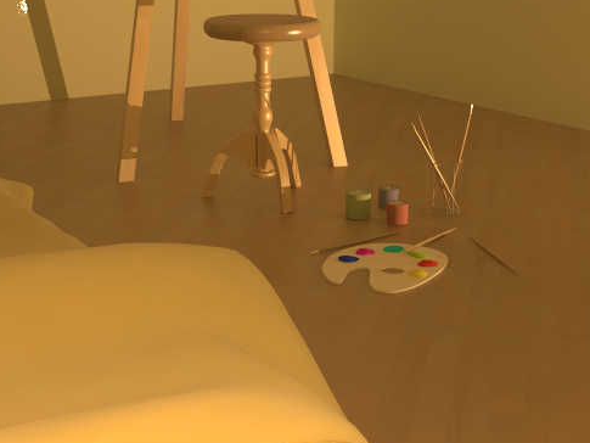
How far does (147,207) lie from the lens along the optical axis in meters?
3.23

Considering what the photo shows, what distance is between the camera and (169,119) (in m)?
4.54

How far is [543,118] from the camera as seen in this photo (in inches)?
180

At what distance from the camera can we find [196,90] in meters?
5.26

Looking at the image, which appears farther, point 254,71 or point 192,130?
point 254,71

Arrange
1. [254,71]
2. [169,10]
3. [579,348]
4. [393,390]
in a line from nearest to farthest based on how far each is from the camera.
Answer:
[393,390]
[579,348]
[169,10]
[254,71]

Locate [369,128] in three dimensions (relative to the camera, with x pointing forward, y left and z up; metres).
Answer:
(4.39, -0.30, 0.38)

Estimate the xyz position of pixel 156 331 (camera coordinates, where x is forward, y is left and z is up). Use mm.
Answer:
(1176, 150, -119)

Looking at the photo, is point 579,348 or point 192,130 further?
point 192,130

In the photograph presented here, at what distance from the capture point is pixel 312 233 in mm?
2979

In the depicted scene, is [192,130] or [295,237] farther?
[192,130]

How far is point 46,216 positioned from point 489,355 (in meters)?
1.49

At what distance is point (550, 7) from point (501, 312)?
2.37 metres

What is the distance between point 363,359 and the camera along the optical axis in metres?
2.16

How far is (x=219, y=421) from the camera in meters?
0.93

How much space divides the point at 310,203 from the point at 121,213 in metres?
0.57

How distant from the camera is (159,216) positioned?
10.3ft

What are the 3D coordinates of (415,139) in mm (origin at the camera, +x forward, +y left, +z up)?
(4185, -469, 320)

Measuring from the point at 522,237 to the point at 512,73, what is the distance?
6.20 ft

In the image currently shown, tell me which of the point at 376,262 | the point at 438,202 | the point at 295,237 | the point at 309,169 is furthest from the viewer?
the point at 309,169

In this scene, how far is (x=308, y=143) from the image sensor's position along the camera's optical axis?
4.11 metres

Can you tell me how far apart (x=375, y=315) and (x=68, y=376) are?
1.38m

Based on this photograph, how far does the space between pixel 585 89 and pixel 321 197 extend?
1.55 m
